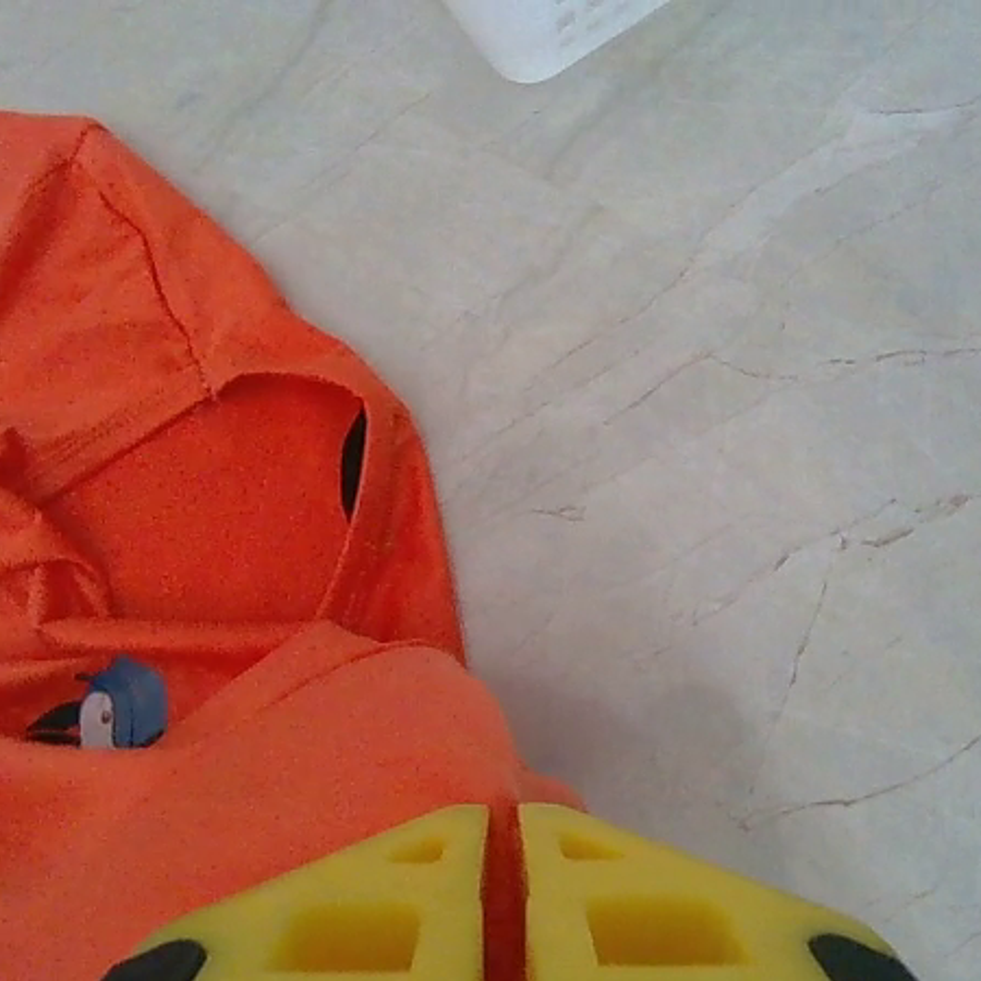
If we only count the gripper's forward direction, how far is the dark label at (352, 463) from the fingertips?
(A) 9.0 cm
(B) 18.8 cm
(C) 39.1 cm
B
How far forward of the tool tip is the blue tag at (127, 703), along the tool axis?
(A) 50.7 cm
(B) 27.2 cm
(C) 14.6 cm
C
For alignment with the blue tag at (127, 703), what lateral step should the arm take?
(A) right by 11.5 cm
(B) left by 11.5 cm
B
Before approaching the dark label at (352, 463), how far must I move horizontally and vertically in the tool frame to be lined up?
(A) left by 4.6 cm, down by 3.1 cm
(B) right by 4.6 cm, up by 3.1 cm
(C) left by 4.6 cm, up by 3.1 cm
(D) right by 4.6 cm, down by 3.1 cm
A
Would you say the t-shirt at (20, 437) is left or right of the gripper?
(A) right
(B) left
B
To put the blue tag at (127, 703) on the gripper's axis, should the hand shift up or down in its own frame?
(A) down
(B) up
A
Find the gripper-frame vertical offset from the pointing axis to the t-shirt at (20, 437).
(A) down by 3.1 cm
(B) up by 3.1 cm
A
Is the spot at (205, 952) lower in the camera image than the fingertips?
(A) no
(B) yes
B
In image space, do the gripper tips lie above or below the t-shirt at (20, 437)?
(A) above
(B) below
B
